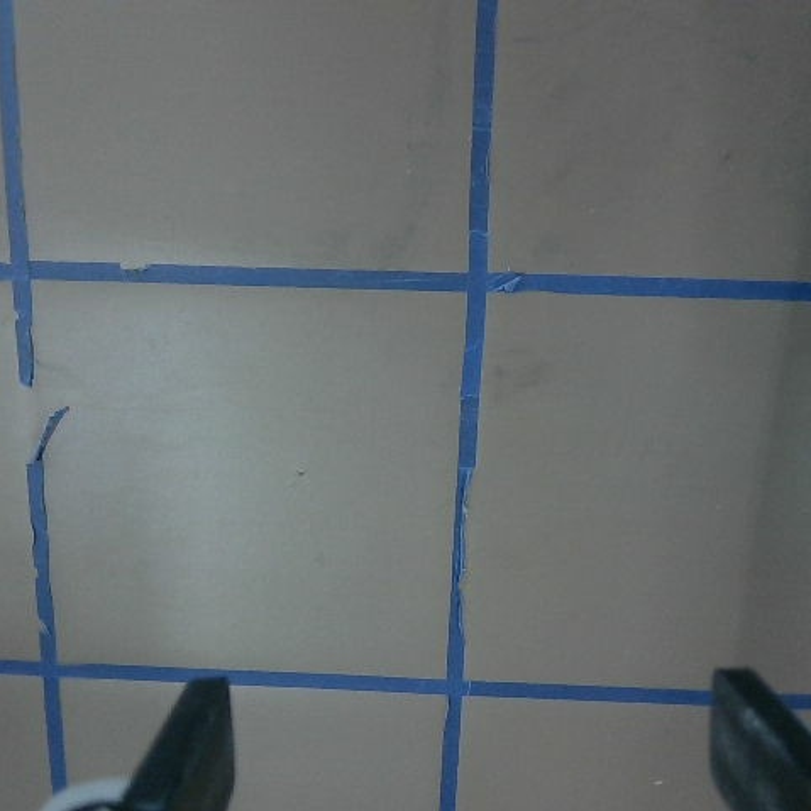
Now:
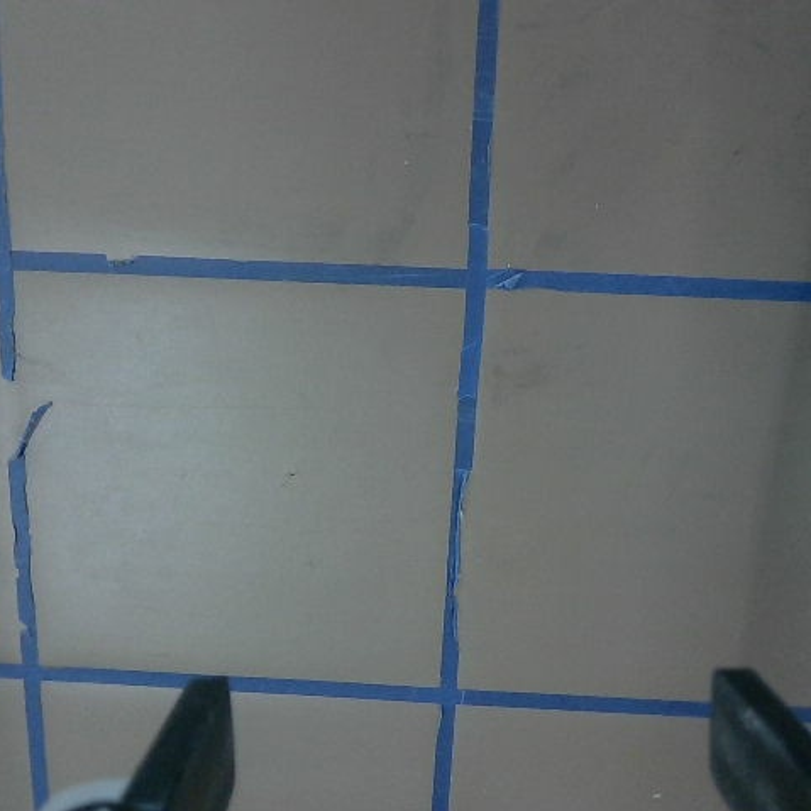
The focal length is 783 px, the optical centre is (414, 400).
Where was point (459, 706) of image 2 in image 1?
[466, 697]
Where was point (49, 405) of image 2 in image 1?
[66, 410]
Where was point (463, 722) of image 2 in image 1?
[469, 712]
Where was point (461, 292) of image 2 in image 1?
[462, 295]
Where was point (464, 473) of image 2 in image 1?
[468, 470]
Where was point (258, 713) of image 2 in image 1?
[270, 706]
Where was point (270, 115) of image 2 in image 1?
[276, 128]
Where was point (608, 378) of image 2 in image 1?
[606, 377]
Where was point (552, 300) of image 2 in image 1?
[551, 302]
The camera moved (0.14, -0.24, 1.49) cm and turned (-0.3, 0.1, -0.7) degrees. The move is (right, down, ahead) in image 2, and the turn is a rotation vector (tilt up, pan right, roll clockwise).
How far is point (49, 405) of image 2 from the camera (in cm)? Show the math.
Match in image 1: (66, 410)
Lens distortion: small
Without the rotation = (66, 410) rotated by (0.3, -0.1, 0.7) degrees = (64, 402)
Disparity in x = 64 - 49 = 15 px
Pixels from centre = 64 - 414 = -350 px
Depth = (focal length · move right - pixels from centre · move ahead) / disparity = (783 · 0.14 - (-350) · 1.49) / 15 = (109.62 - (-521.5)) / 15 = 631.12 / 15 = 42.1 cm
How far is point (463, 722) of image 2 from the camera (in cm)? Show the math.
Match in image 1: (469, 712)
Lens distortion: small
Without the rotation = (469, 712) rotated by (0.3, -0.1, 0.7) degrees = (464, 708)
Disparity in y = 708 - 722 = -14 px
Pixels from centre = 708 - 400 = 308 px
Depth = (focal length · move down - pixels from centre · move ahead) / disparity = (783 · (-0.24) - 308 · 1.49) / (-14) = (-187.92 - 458.92) / (-14) = -646.84 / (-14) = 46.2 cm
